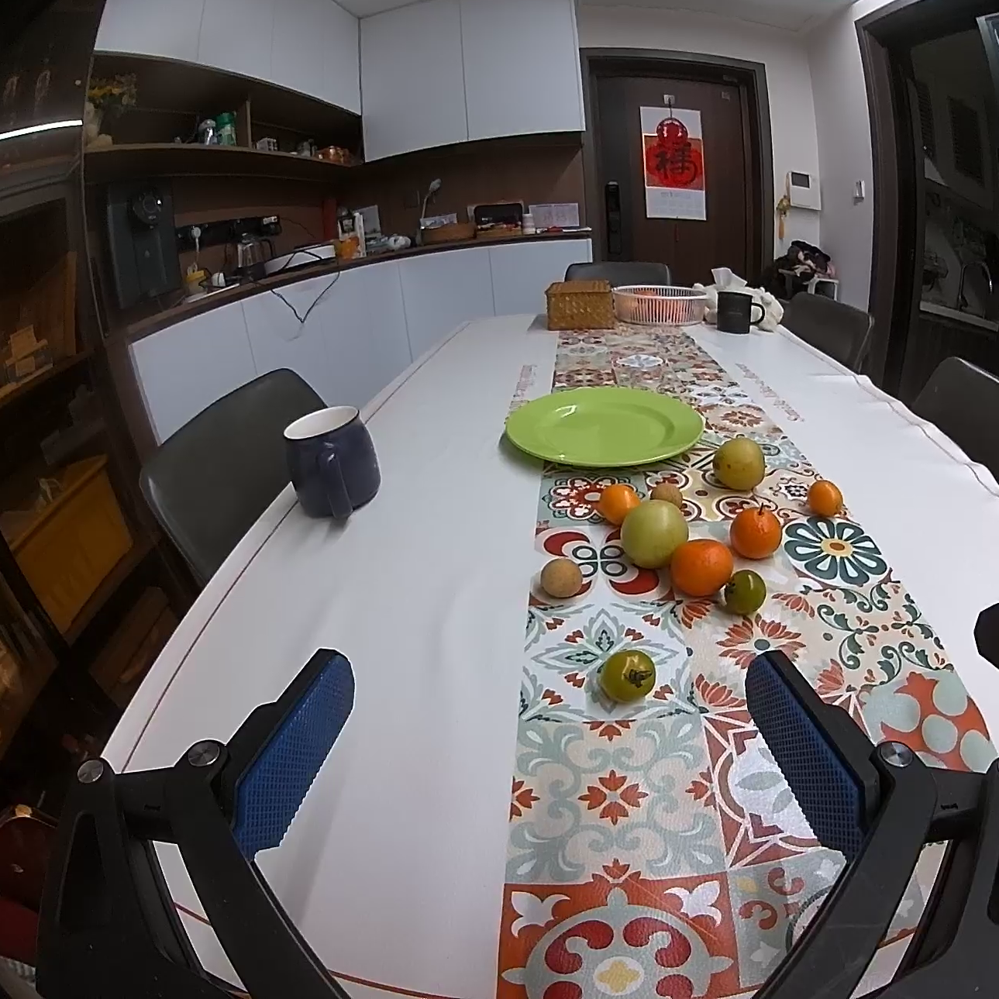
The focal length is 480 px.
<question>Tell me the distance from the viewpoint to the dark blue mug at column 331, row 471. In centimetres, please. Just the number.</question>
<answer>37.7</answer>
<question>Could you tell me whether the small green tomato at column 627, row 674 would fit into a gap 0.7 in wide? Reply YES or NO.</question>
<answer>NO</answer>
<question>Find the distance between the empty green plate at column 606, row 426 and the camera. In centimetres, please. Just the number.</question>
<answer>54.7</answer>
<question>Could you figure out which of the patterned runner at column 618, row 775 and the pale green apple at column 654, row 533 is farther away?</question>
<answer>pale green apple</answer>
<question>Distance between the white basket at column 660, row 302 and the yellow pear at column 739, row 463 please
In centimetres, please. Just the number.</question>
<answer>79.7</answer>
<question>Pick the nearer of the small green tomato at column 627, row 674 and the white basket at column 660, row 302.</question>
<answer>small green tomato</answer>
